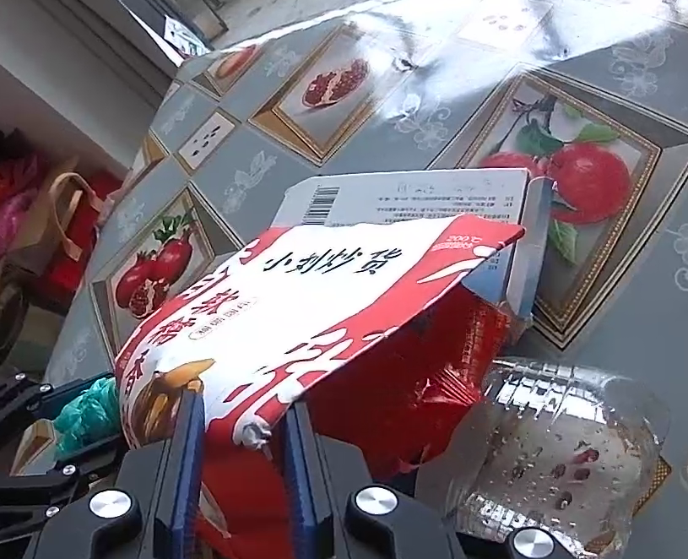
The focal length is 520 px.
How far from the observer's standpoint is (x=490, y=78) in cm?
30.8

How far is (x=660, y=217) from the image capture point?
207 mm

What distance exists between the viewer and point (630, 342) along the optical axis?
7.50 inches

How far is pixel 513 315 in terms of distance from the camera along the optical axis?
0.194m

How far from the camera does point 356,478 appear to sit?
90 millimetres

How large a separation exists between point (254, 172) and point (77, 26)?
1112 millimetres

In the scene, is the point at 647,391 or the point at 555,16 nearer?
the point at 647,391

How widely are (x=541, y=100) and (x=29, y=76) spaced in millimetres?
1186

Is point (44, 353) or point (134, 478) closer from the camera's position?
point (134, 478)

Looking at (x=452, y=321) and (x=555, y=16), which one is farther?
(x=555, y=16)

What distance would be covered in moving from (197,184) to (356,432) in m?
0.331

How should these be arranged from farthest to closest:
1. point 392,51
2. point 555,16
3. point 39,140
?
point 39,140 > point 392,51 > point 555,16

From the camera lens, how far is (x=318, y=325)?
158mm

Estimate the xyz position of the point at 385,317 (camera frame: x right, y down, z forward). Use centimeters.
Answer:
(1.2, 1.1, 15.1)

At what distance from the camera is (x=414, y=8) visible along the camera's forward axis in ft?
1.304

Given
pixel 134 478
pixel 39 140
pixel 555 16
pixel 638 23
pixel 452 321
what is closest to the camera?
pixel 134 478

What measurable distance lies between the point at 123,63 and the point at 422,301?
4.512 ft

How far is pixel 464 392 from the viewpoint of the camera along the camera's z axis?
155mm

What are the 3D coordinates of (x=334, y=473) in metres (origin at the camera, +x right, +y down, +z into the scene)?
(-0.001, 0.035, 0.091)

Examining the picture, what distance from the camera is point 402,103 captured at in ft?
1.121

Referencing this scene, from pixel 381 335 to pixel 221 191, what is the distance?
30.1cm

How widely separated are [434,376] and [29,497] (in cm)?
21.4

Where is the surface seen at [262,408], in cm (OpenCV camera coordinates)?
(-1.9, 3.2, 12.4)
